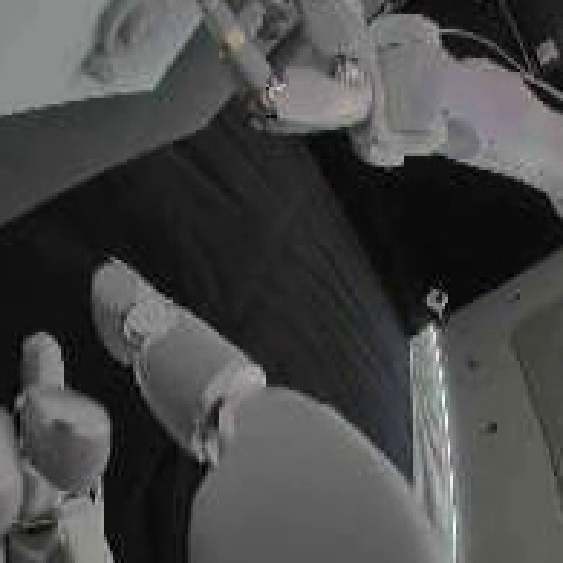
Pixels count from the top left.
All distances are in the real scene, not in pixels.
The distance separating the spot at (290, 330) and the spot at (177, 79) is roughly 113 cm.
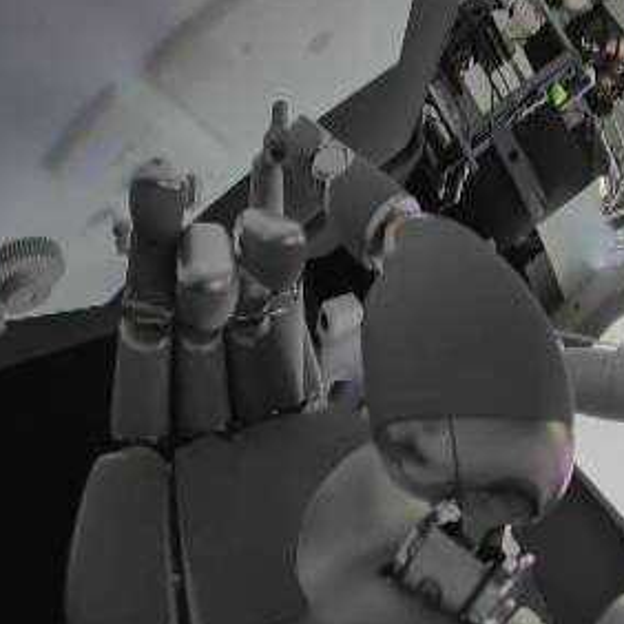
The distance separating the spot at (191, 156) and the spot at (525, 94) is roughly 116 cm.
